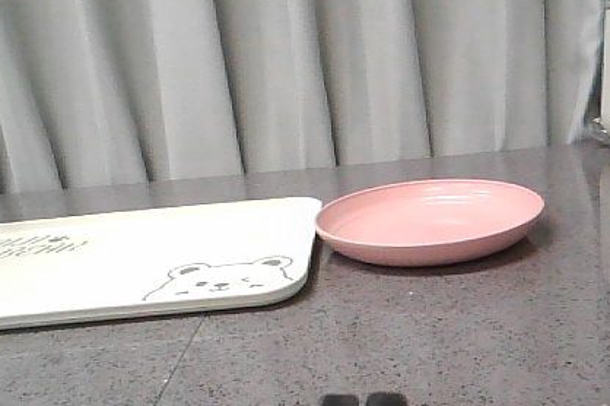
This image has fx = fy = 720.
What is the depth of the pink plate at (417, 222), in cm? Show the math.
Actual size: about 19.0 cm
Endpoints: (317, 222), (533, 222)
Size in pixels = 533 - 317 = 216 px
Depth = focal length * actual size / size in pixels = 720 * 19.0 / 216 = 63.3 cm
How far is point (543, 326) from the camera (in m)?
0.456
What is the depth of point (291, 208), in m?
0.752
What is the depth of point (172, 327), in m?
0.512
